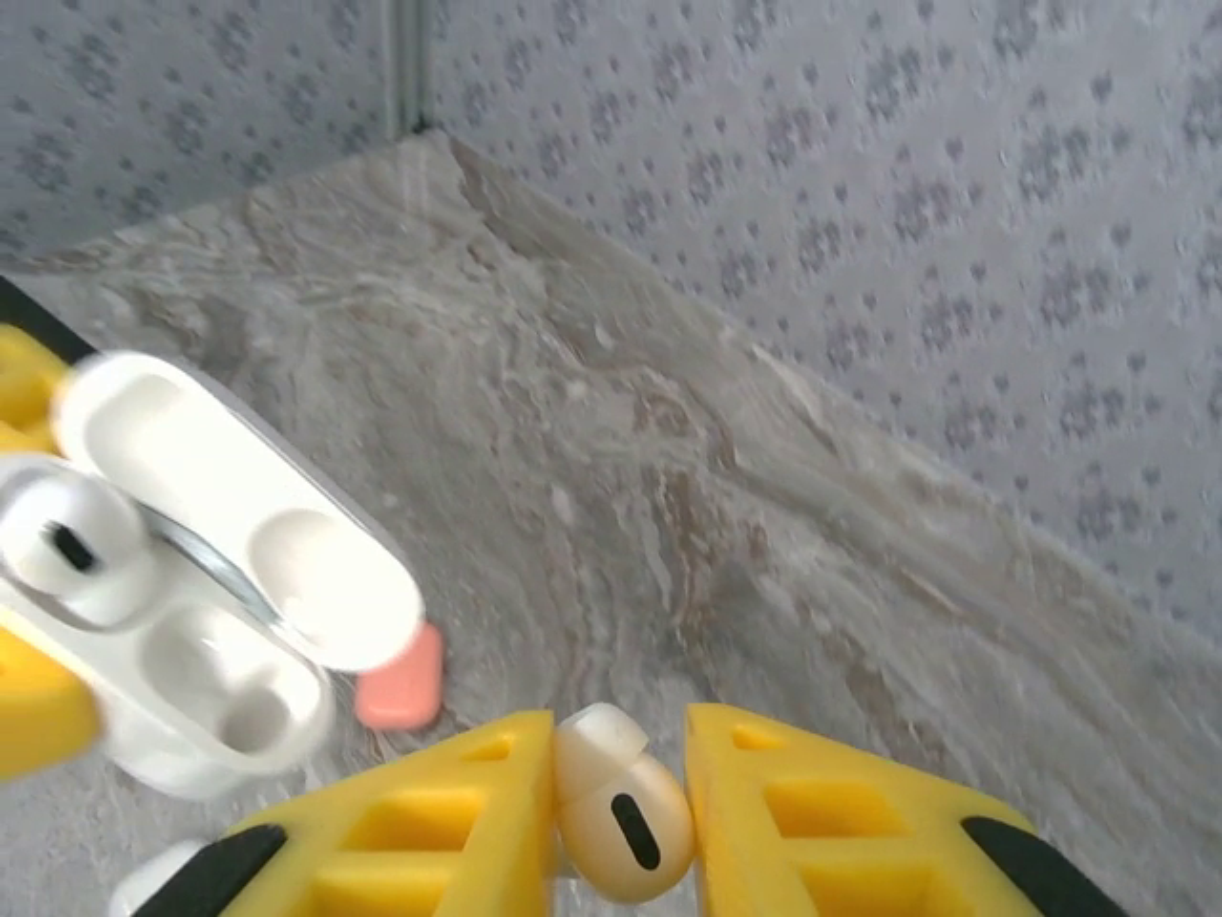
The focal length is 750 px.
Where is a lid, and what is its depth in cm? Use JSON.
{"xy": [155, 428], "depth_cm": 10.4}
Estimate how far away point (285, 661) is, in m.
0.111
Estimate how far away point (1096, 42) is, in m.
0.412
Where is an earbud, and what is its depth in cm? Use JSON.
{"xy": [625, 816], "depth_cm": 8.5}
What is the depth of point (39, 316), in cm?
12.5
